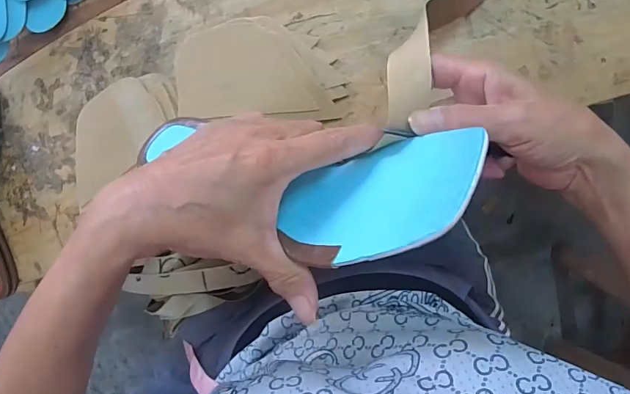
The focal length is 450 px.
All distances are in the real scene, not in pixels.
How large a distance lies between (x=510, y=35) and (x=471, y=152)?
0.756ft

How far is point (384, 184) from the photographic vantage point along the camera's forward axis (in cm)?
23.9

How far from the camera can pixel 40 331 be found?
8.64 inches

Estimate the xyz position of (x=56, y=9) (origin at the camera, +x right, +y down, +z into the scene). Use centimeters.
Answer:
(-26.9, -19.5, 38.3)

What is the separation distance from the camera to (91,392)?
1.286 m

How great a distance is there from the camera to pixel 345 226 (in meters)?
0.237

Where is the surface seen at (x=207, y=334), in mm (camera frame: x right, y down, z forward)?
(-125, 159, 497)

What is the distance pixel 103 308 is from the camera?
0.233 meters

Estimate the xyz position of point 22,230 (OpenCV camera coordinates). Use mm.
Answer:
(-324, 36, 422)

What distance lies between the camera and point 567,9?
35.4cm

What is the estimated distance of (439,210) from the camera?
19.5cm

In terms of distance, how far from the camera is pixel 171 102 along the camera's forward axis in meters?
0.381

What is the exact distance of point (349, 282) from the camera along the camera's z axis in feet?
1.453
